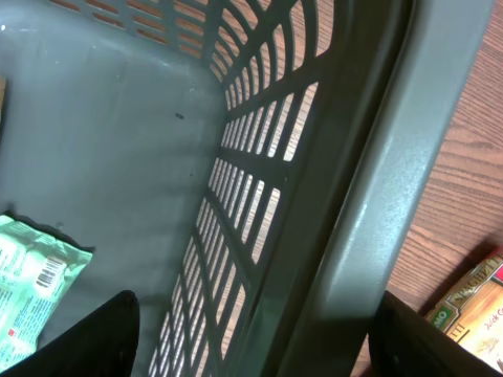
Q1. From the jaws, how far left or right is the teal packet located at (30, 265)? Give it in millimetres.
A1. Left: 185 millimeters.

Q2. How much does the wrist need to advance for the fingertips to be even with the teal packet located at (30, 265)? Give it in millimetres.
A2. About 158 millimeters.

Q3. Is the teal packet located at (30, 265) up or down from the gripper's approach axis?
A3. Down.

